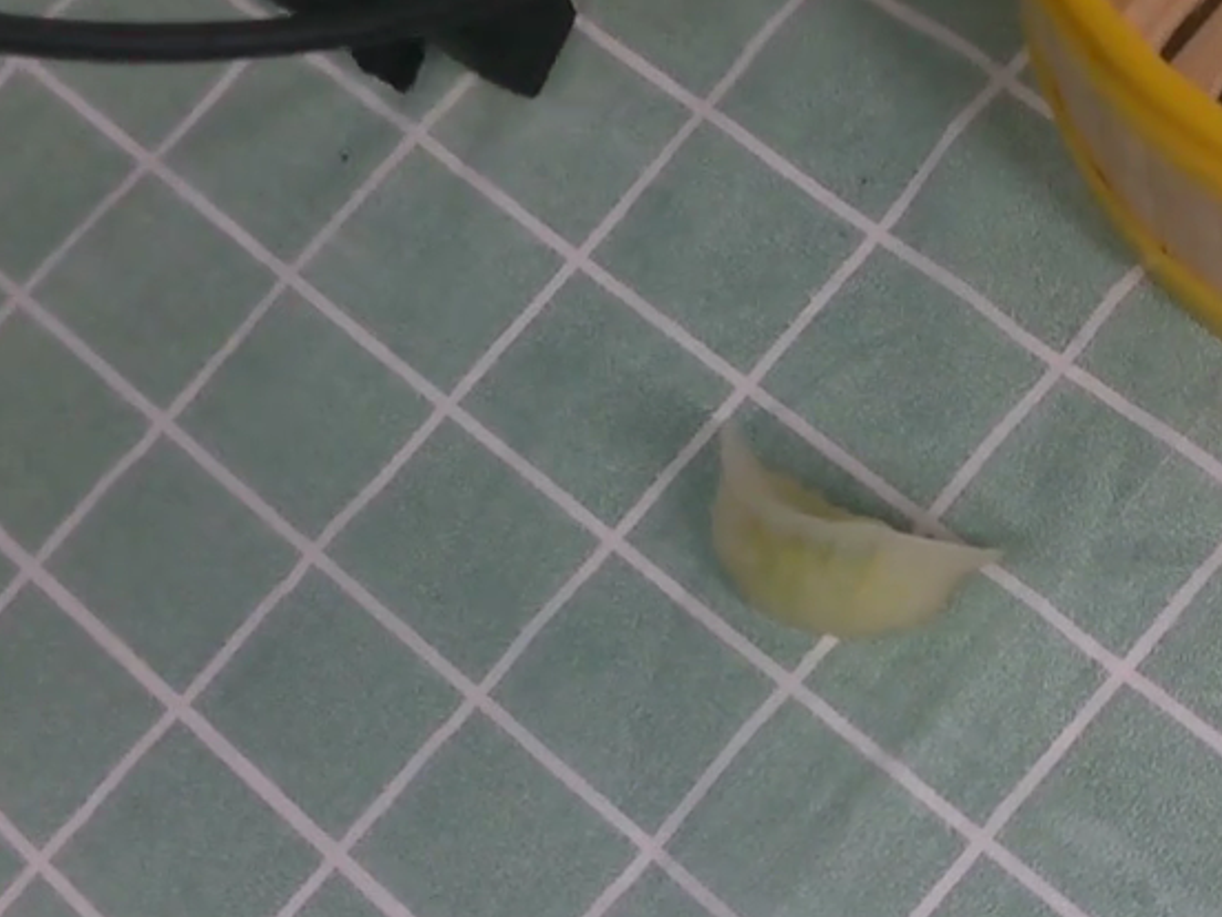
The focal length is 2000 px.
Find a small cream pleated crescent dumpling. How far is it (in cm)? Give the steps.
Location: (837, 574)
Endpoints: (716, 505), (938, 611)
Size in pixels = sqrt((938 - 716)^2 + (611 - 505)^2) = 246 px
Real size: about 4.4 cm
Depth = focal length * real size / size in pixels = 2000 * 4.4 / 246 = 35.8 cm
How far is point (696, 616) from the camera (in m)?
0.38
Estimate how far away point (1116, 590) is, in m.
0.36
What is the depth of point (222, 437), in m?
0.42
